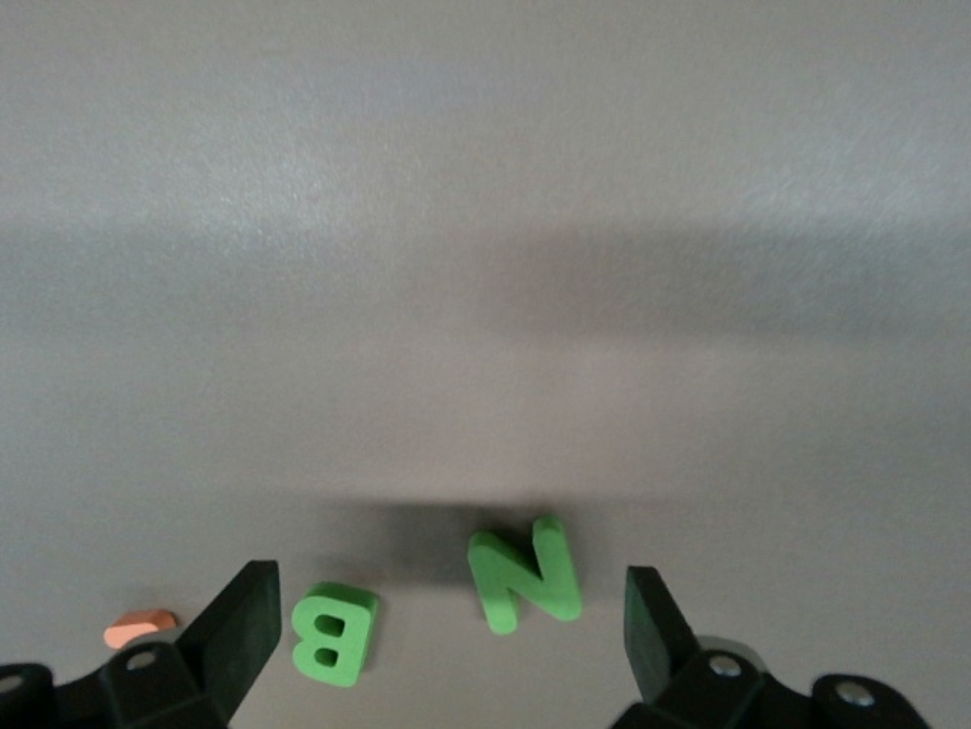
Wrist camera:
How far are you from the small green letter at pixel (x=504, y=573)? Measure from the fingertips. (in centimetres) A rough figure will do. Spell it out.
Two centimetres
